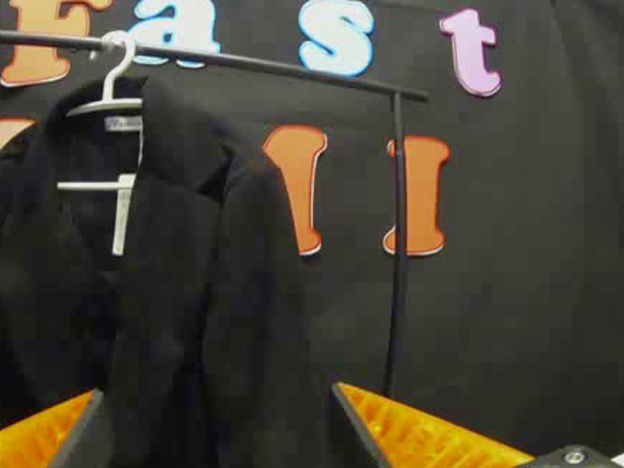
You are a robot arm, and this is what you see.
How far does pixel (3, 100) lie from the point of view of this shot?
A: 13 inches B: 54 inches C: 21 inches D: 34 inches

D

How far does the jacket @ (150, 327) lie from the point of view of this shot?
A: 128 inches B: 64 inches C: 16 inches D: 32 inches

C

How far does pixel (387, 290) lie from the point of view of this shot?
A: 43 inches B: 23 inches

A

